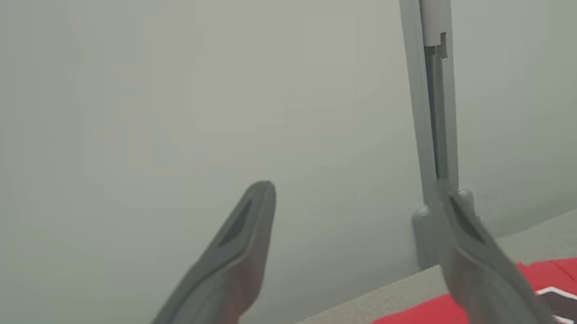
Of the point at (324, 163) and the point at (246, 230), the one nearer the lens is the point at (246, 230).
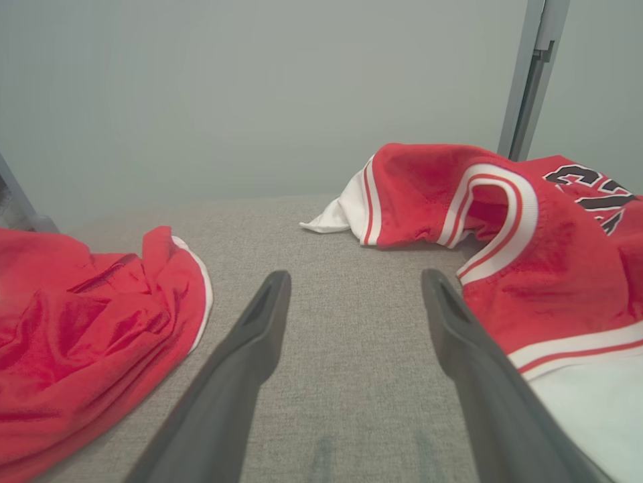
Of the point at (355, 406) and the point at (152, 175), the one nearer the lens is the point at (355, 406).
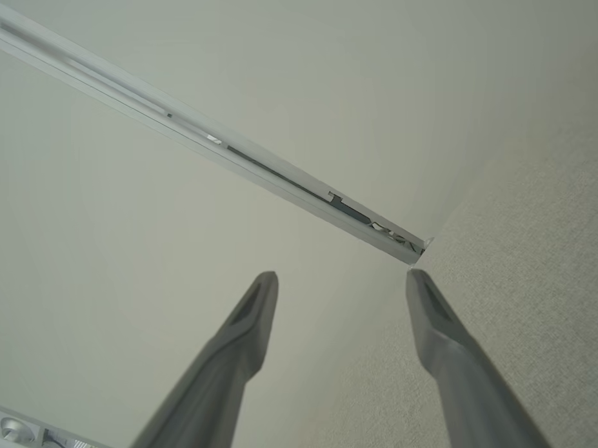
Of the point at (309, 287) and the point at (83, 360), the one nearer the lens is the point at (309, 287).
